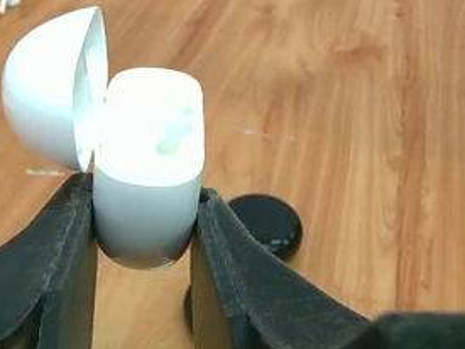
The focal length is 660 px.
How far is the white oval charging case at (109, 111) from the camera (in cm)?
12.6
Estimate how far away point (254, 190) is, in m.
0.42
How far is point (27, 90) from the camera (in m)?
0.12
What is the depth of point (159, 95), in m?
0.14
